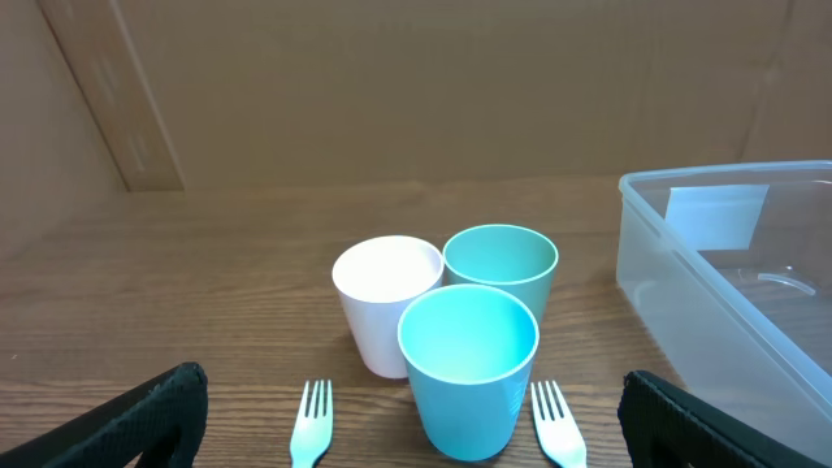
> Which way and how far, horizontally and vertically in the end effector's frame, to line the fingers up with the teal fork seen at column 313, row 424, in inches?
left 2.6 in / down 6.3 in
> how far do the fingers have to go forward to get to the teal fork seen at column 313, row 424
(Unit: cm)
about 12.1 cm
